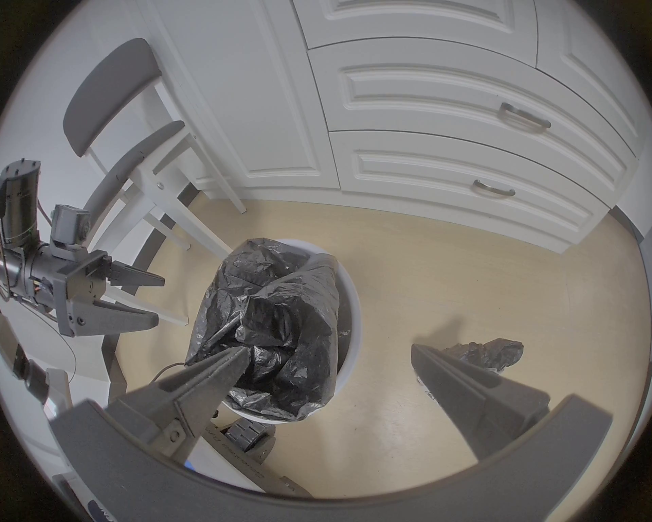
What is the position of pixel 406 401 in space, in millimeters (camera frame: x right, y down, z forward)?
(171, 293, 289)

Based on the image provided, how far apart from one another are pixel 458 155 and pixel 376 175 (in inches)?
8.04

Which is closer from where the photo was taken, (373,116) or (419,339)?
(373,116)

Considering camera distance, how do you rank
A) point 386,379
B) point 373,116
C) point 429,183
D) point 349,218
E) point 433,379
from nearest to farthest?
point 433,379 → point 373,116 → point 386,379 → point 429,183 → point 349,218

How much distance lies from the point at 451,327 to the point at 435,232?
0.871 feet

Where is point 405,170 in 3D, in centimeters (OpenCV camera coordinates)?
(19.3, -22.0, 37.2)

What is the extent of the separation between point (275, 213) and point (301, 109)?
1.301 feet

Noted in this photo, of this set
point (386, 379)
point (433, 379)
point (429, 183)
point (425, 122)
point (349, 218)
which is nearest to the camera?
point (433, 379)

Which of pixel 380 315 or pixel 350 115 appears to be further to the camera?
pixel 380 315

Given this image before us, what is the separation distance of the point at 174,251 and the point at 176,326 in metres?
0.423

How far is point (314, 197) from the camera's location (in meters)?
0.588

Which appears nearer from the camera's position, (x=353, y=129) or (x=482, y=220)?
(x=353, y=129)

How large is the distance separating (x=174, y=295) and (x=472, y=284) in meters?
1.018

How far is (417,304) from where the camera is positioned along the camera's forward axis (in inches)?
15.13

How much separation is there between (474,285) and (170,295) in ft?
3.470

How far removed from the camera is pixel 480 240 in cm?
41.1

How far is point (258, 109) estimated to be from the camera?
33.4 centimetres

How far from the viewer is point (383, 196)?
18.92 inches

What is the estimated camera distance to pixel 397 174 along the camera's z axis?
39.3cm

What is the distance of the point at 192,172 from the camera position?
0.650 meters

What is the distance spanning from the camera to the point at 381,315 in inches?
15.47

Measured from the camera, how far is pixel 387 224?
51.1cm

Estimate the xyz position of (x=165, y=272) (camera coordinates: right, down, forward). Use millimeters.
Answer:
(-780, 53, 669)
